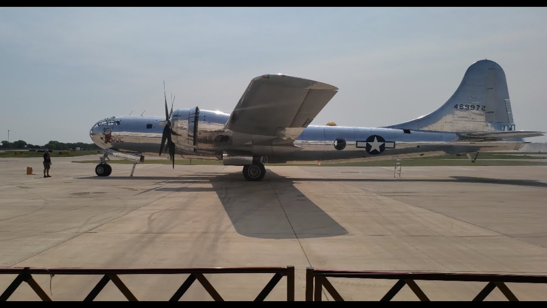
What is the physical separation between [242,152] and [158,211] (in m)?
8.76

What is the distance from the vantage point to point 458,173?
26.7m

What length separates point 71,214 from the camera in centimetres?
945

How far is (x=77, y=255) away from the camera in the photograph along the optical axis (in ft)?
19.6

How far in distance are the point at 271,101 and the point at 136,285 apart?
10.5m

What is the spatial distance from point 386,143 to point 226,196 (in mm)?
11323

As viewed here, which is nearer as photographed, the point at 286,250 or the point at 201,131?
the point at 286,250

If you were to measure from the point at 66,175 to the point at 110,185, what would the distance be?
25.5 ft

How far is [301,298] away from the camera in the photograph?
14.5 feet

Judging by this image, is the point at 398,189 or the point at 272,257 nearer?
the point at 272,257

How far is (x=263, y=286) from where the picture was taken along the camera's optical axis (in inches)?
188

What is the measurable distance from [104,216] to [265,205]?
472cm

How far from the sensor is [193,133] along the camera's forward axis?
58.6 feet

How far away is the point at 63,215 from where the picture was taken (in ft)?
30.4

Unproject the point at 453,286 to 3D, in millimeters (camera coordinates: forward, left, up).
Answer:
(4891, -2527, -1862)

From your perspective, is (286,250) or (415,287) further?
(286,250)

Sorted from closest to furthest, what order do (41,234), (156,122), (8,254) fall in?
1. (8,254)
2. (41,234)
3. (156,122)

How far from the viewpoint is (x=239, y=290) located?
15.2 ft

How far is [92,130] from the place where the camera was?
2072cm

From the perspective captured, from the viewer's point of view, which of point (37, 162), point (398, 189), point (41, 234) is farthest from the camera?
point (37, 162)

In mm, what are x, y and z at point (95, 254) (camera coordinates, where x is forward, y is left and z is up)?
(6008, 3075, -1727)

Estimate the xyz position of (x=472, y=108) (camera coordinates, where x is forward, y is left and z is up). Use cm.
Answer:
(2158, -1229, 282)

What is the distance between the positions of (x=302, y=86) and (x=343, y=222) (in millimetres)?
5697
